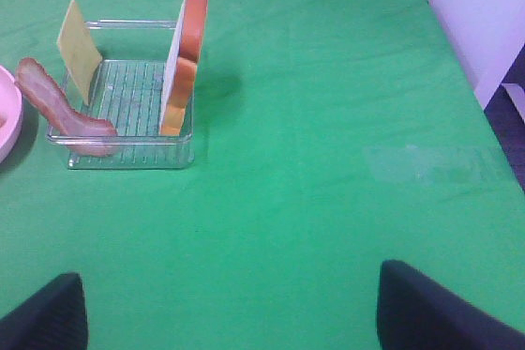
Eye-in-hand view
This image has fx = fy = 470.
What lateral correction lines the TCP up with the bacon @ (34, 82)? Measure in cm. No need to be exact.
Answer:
Roughly 16 cm left for the bacon @ (34, 82).
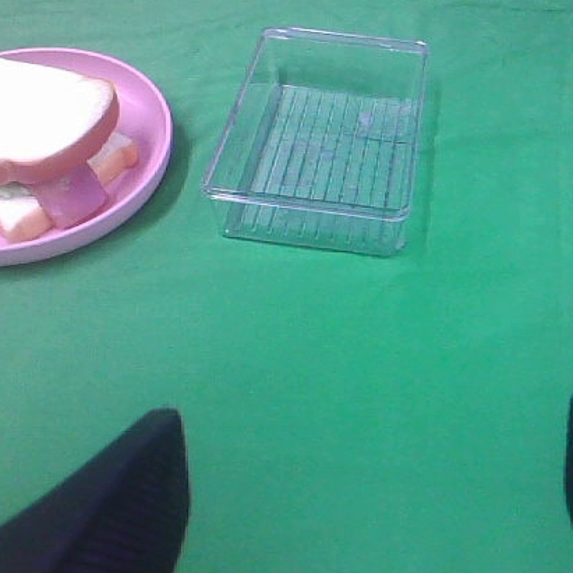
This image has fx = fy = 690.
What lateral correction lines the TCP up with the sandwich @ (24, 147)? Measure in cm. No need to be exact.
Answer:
Roughly 21 cm left for the sandwich @ (24, 147).
